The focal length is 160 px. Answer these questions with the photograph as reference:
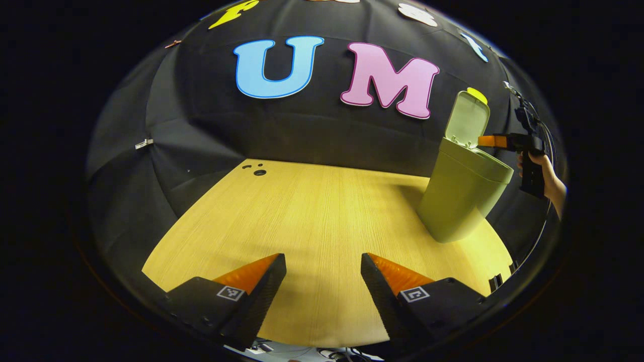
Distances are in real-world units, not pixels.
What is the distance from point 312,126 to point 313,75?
0.773 feet

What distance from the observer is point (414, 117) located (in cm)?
51.2

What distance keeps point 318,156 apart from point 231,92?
19.39 inches

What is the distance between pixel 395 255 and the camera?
0.336 meters

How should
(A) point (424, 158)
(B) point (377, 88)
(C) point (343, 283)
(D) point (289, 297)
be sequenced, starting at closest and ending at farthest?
1. (D) point (289, 297)
2. (C) point (343, 283)
3. (B) point (377, 88)
4. (A) point (424, 158)

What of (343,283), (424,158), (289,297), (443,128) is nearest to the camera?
(289,297)

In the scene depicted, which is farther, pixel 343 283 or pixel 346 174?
pixel 346 174

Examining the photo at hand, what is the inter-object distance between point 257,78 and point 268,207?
52.8 centimetres

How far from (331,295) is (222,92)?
815mm

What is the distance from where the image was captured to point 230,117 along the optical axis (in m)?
0.543

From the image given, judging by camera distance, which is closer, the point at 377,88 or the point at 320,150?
the point at 377,88

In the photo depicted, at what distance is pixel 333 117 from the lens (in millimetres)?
557

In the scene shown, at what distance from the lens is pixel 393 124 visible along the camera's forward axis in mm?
551

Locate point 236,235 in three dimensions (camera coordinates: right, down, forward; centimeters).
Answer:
(-21.7, 14.2, 34.9)

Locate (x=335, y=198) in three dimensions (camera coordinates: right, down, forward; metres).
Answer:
(0.047, 0.047, 0.544)

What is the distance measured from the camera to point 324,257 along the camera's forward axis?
0.328 m

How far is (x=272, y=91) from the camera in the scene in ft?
1.559

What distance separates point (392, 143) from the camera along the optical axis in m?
0.605

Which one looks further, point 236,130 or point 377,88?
point 236,130

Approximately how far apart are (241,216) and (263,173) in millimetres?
300

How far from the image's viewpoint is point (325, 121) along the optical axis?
57.3 cm

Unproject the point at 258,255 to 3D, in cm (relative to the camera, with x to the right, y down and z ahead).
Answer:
(-14.2, 17.6, 30.8)

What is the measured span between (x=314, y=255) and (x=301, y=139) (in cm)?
50.0
